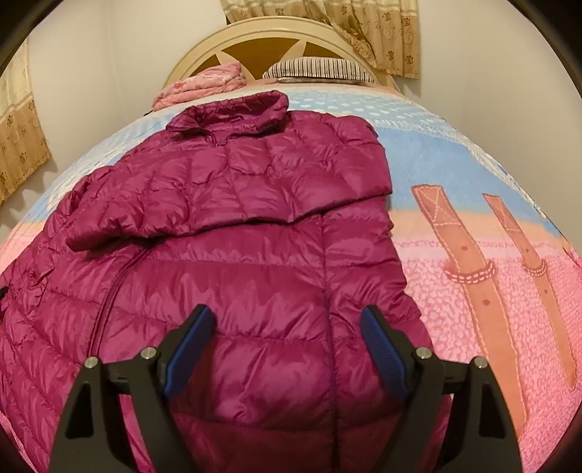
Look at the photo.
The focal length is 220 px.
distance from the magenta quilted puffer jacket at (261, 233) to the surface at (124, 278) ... 107 millimetres.
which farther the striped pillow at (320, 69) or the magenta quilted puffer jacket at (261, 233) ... The striped pillow.
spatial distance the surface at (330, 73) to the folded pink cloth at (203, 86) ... 735 millimetres.
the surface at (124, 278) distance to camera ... 129 millimetres.
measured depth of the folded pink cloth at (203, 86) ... 983 millimetres.
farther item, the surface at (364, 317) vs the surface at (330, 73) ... The surface at (330, 73).
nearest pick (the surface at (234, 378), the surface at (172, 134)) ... The surface at (234, 378).
